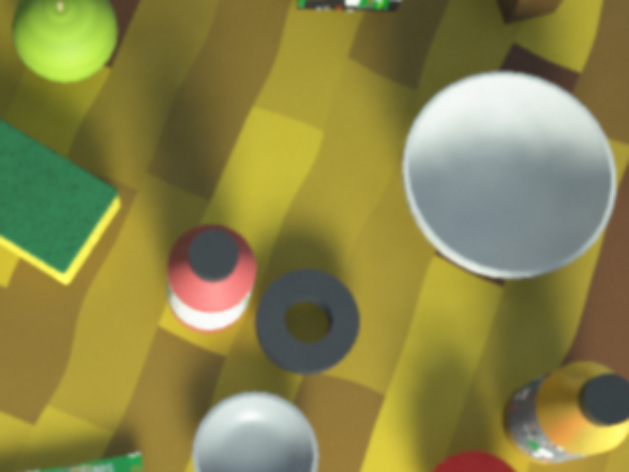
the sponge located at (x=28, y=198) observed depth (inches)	31
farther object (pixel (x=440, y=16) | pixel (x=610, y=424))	pixel (x=440, y=16)
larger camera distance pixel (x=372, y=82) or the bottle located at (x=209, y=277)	pixel (x=372, y=82)
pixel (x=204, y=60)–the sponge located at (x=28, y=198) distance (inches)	7
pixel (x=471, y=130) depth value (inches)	34
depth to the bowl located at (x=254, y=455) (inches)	32
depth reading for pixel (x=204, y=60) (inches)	34
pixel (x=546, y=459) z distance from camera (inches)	32
